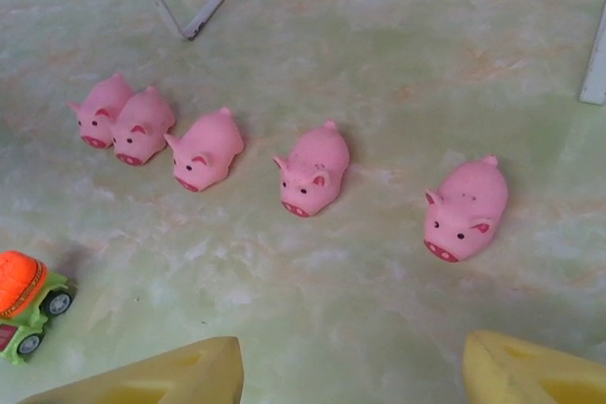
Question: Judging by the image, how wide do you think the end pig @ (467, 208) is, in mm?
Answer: 45 mm

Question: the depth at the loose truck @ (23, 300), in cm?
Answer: 21 cm

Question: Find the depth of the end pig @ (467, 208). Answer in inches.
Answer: 7 in

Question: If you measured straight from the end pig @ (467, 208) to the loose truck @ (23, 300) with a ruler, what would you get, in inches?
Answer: 9 in

